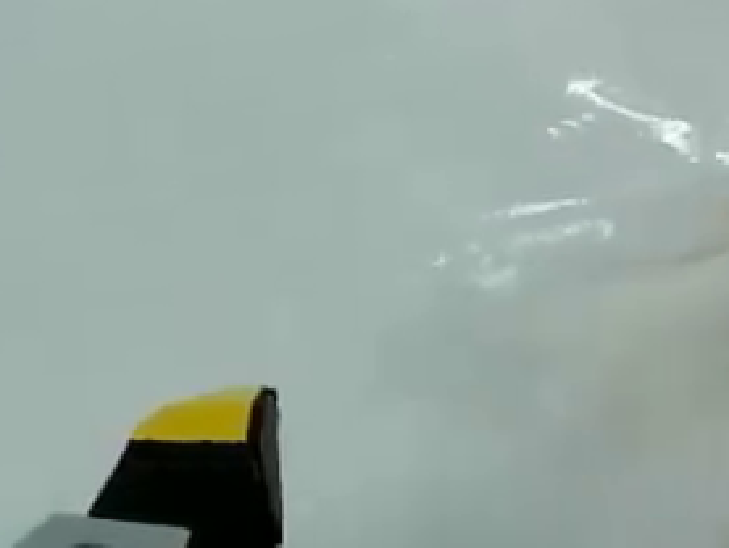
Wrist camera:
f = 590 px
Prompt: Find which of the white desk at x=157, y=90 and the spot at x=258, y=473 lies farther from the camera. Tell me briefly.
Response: Looks like the white desk at x=157, y=90.

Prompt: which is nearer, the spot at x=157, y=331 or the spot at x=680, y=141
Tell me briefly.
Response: the spot at x=157, y=331

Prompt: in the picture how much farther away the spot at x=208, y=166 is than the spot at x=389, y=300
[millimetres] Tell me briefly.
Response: The spot at x=208, y=166 sits 51 mm further back.

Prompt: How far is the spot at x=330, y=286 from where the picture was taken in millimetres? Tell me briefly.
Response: Approximately 243 mm.

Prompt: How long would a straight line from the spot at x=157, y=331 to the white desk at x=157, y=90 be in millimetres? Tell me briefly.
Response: Roughly 165 mm in a straight line.

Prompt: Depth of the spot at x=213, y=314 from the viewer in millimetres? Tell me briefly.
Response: Its depth is about 236 mm.

